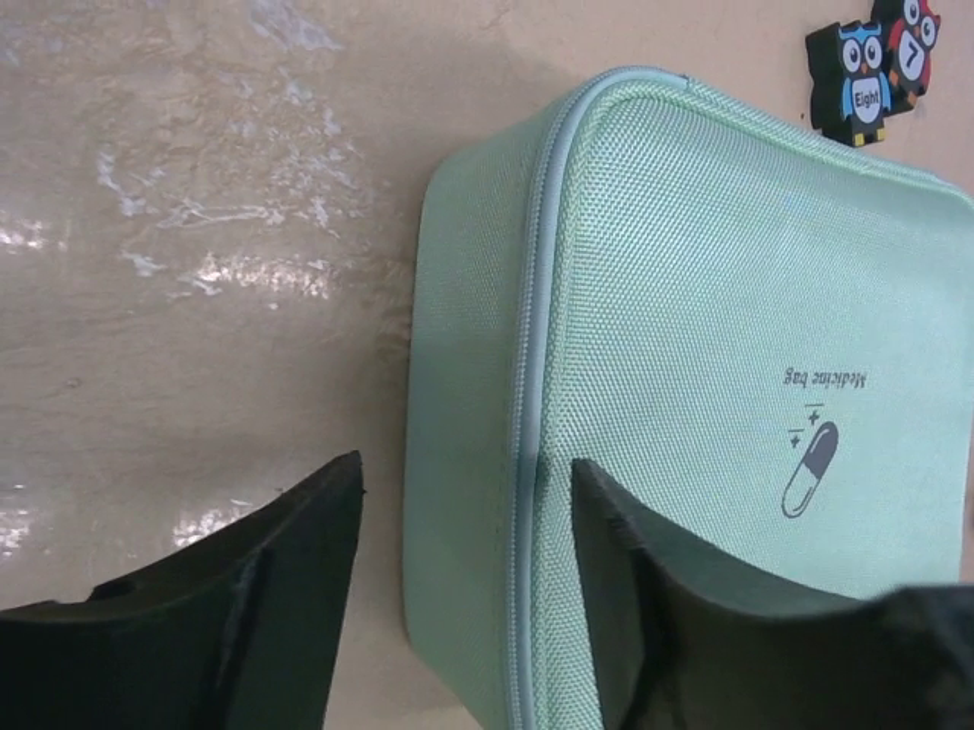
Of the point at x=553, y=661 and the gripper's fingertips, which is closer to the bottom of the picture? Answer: the point at x=553, y=661
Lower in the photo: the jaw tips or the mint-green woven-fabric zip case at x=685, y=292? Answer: the jaw tips
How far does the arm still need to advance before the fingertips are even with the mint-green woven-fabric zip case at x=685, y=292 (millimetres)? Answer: about 56 millimetres
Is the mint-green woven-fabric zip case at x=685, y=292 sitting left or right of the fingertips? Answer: right
